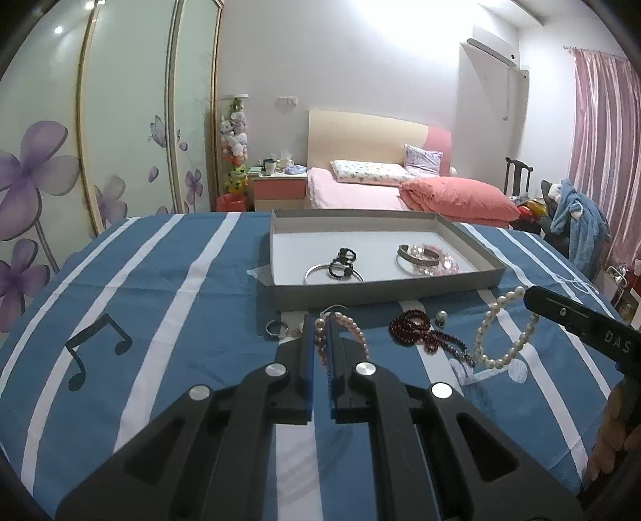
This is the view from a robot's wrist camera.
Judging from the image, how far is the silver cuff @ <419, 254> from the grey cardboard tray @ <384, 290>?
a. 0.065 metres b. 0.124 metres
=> b
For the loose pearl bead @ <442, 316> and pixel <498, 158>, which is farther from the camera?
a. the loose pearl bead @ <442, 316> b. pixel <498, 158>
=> b
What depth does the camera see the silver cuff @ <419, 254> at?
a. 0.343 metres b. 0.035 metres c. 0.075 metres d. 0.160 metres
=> a
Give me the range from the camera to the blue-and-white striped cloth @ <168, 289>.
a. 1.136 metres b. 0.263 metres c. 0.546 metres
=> b
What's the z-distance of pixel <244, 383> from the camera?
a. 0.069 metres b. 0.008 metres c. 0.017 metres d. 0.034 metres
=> a
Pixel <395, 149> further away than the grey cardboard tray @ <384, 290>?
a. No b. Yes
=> b
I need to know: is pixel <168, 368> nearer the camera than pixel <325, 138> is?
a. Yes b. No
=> a
